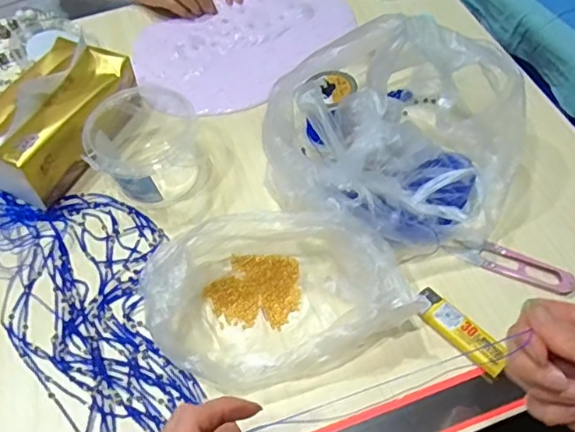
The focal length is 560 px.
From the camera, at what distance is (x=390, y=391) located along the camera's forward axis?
409 mm

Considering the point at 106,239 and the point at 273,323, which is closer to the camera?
the point at 273,323

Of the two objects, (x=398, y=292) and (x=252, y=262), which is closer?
(x=398, y=292)

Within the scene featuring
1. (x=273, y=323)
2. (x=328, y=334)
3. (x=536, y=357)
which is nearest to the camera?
(x=536, y=357)

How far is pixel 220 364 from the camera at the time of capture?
1.347 ft

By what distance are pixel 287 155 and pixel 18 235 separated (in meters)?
0.263

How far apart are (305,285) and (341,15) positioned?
1.137 ft

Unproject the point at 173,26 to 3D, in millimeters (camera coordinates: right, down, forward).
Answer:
(-133, -222, 651)

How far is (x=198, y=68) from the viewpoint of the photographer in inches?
23.72

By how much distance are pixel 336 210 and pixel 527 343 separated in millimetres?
172

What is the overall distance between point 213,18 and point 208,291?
1.172ft

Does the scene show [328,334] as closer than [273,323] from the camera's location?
Yes

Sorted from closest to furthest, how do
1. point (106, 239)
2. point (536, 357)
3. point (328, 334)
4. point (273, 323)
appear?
point (536, 357)
point (328, 334)
point (273, 323)
point (106, 239)

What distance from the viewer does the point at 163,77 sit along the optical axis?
0.595 meters

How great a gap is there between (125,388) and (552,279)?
13.49 inches

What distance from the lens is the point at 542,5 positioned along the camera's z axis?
27.25 inches

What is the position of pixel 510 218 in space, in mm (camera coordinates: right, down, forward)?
(191, 2, 476)

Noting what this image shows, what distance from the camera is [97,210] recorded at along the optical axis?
0.514 m

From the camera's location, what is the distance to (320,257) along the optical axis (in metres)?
0.467

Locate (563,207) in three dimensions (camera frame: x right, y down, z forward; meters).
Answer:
(0.239, -0.008, 0.482)

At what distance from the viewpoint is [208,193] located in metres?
0.520

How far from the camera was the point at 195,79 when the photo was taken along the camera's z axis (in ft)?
1.951

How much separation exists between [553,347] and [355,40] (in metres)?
0.256
